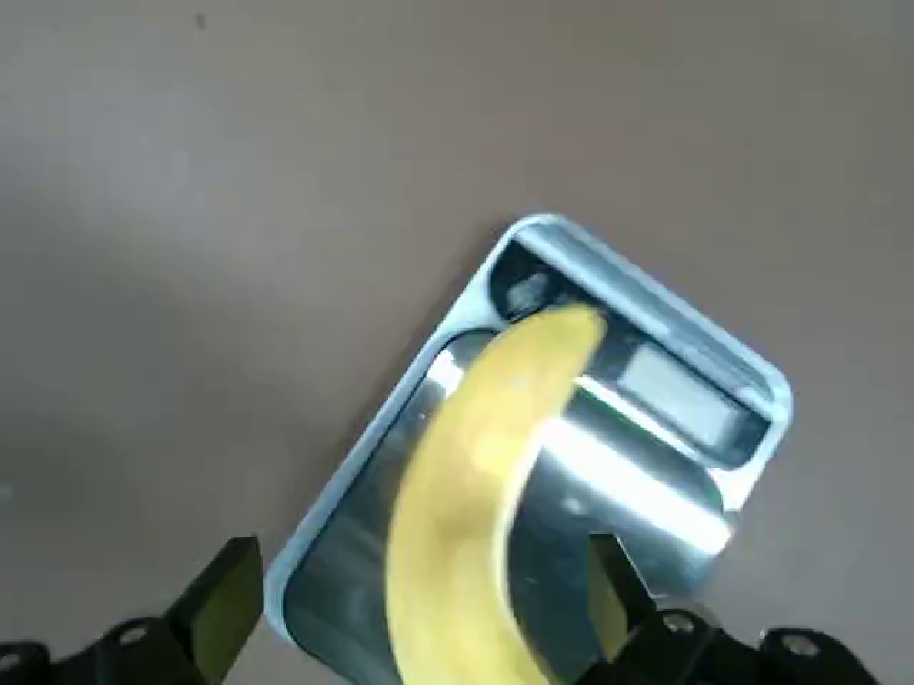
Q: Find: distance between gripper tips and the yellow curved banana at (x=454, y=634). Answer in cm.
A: approx. 4.2 cm
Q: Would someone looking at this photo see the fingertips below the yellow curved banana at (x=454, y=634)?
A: no
